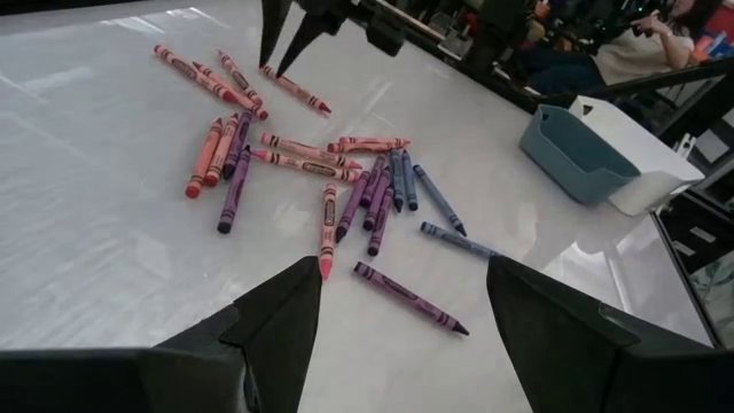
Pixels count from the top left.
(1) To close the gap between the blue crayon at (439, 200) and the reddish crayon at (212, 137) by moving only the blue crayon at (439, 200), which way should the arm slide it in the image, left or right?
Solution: left
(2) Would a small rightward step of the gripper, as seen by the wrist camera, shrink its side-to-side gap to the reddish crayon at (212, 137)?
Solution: no
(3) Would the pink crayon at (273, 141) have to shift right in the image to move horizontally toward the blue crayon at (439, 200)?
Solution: yes
